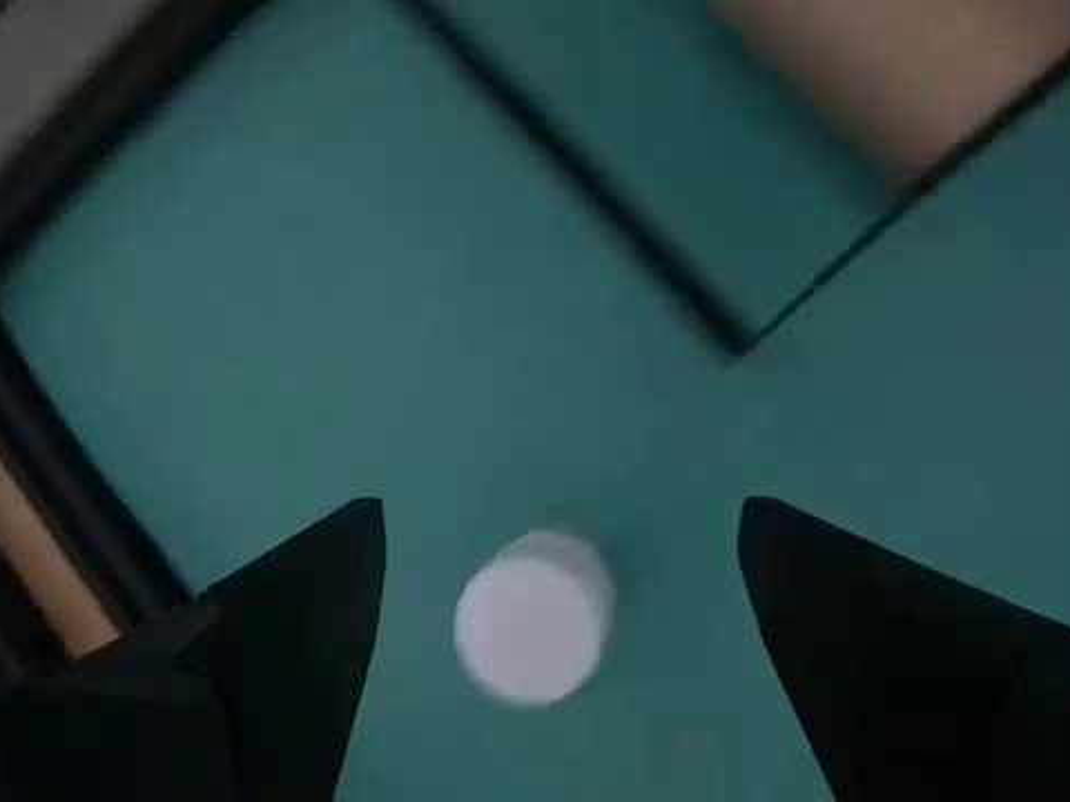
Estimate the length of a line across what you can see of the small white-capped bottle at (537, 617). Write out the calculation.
True size ~ 3.1 cm
Endpoints: (484, 564), (595, 675)
Size in pixels = sqrt((595 - 484)**2 + (675 - 564)**2) = 157 px
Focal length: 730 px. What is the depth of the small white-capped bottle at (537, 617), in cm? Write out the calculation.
Depth = focal length * true size / size in pixels = 730 * 3.1 / 157 = 14.4 cm
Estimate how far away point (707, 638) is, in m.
0.20
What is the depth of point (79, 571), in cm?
22.5
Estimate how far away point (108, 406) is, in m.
0.23
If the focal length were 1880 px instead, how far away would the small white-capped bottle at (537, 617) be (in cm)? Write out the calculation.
Depth = focal length * true size / size in pixels = 1880 * 3.1 / 157 = 37.1 cm
